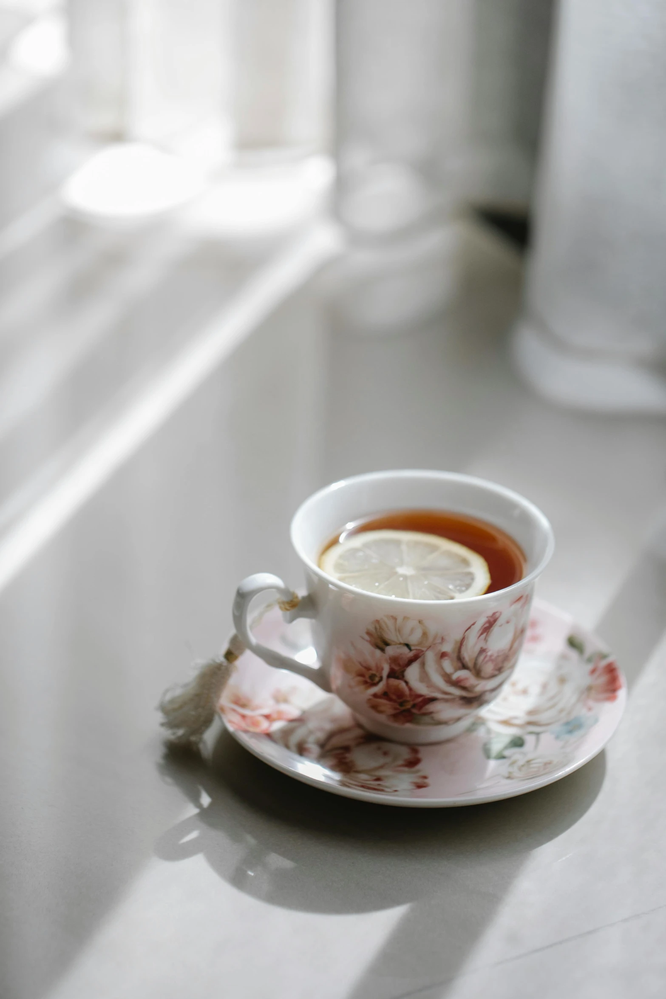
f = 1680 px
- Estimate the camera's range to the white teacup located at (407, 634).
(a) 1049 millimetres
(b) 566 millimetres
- b
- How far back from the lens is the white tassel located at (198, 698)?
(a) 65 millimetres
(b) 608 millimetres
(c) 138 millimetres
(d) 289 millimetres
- b
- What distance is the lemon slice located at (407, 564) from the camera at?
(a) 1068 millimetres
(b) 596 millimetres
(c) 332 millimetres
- b
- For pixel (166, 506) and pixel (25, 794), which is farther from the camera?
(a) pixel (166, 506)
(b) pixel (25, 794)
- a
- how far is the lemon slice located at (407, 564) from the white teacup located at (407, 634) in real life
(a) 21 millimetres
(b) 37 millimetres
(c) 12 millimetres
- b
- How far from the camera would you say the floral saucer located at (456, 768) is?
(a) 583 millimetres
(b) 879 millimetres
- a
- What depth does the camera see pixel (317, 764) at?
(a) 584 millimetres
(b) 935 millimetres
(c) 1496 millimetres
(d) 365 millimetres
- a
